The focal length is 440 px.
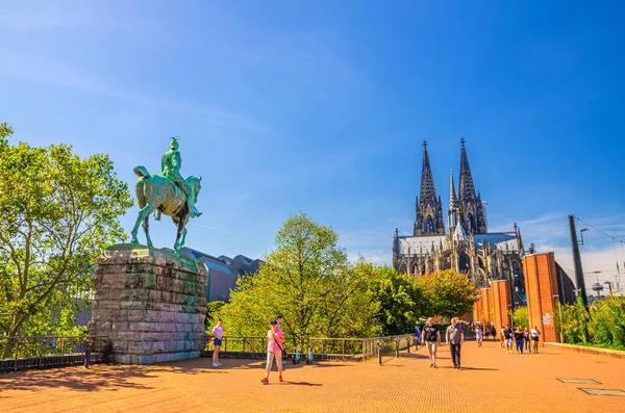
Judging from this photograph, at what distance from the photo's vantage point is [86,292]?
76.6ft

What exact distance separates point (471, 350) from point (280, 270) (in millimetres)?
14037

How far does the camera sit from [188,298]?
50.0 ft

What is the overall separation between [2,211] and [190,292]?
8.60m

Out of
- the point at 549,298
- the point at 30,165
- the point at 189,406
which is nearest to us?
the point at 189,406

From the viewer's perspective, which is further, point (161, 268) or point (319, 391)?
point (161, 268)

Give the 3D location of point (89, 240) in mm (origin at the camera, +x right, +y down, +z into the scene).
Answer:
(-10506, 1616, 20734)

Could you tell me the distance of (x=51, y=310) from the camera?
20.9 meters

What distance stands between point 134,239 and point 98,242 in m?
7.73

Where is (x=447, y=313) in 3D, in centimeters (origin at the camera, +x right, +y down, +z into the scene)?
(1771, 1409, 5791)

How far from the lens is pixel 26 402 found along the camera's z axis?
734 centimetres

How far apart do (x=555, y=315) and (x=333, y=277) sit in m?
17.5

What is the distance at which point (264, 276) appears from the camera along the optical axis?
27062 millimetres

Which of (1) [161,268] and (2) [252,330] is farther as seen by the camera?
(2) [252,330]

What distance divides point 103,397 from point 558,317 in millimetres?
32068

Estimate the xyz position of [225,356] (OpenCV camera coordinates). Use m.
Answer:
(-3.32, 5.72, 16.81)

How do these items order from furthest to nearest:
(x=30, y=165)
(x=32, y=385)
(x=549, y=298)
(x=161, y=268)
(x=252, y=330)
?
(x=549, y=298) → (x=252, y=330) → (x=30, y=165) → (x=161, y=268) → (x=32, y=385)

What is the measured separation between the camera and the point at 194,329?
51.0 ft

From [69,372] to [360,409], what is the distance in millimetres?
7639

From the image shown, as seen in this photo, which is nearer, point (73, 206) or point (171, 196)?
point (171, 196)

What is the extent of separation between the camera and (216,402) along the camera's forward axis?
7.90 metres

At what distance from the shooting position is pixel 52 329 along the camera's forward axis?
21359 mm

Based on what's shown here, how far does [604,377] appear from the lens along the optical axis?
505 inches
